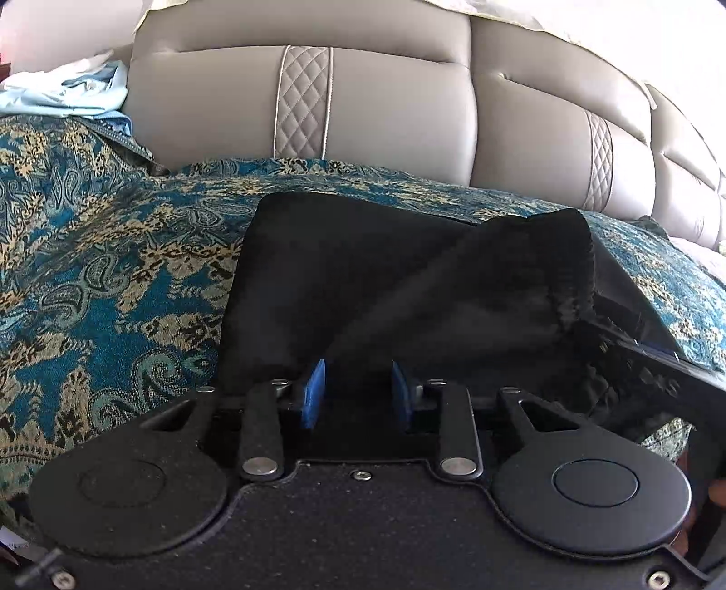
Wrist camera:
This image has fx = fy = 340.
is the beige leather sofa backrest near (x=363, y=105) closer than 80 centimeters to the camera
yes
What's the depth to point (x=419, y=137)?
56.7 centimeters or so.
nearer the camera? point (x=229, y=407) or point (x=357, y=63)
That would be point (x=229, y=407).
